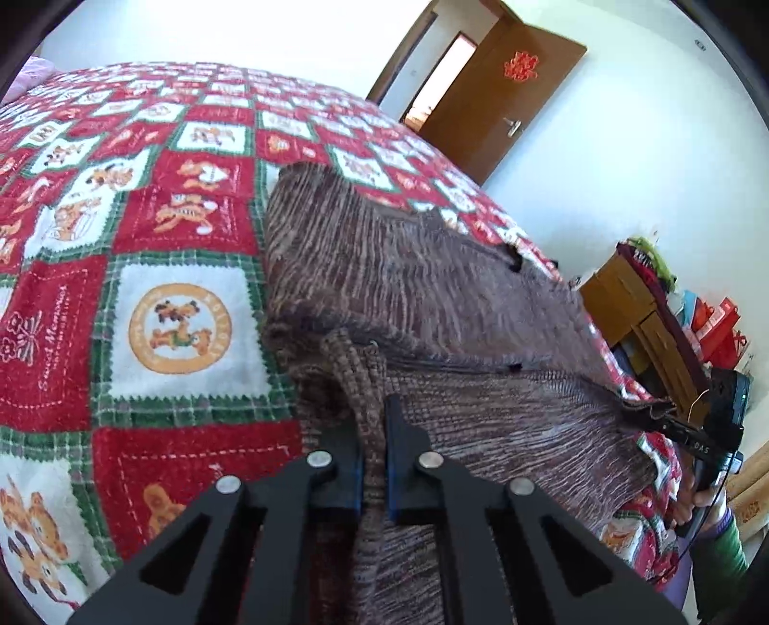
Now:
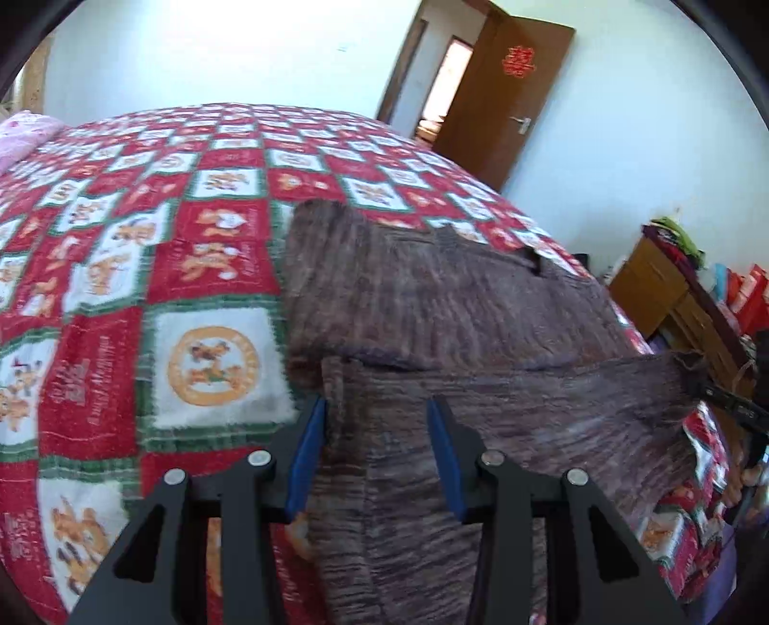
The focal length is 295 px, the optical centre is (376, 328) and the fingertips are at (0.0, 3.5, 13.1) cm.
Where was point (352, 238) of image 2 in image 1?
[339, 207]
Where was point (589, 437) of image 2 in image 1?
[560, 442]
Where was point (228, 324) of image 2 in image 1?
[200, 282]
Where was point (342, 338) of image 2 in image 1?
[328, 308]
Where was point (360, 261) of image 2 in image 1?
[346, 231]
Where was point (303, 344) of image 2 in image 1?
[285, 310]
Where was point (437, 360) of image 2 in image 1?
[422, 341]
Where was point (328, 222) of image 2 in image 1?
[316, 187]
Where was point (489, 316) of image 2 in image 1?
[470, 305]
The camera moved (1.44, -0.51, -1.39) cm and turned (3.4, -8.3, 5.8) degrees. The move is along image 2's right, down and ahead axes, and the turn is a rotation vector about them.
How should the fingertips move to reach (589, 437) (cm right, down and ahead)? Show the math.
Same point in image 1: (560, 442)
Lens distortion: too large to triangulate
Estimated depth ≈ 17.7 cm
Right of the camera ≈ 16.9 cm
Down from the camera ≈ 8.7 cm
Offset = (right, down, depth) − fingertips = (16.9, 8.7, 17.7) − (0.0, 3.5, 13.1) = (16.9, 5.2, 4.6) cm
Is that point where the fingertips would close? no
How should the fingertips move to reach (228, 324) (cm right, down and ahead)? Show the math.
Same point in image 1: (200, 282)
Lens distortion: too large to triangulate
Estimated depth ≈ 15.8 cm
Right of the camera ≈ -8.7 cm
Down from the camera ≈ -0.2 cm
Offset = (right, down, depth) − fingertips = (-8.7, -0.2, 15.8) − (0.0, 3.5, 13.1) = (-8.7, -3.7, 2.7) cm
Is that point where the fingertips would close? no
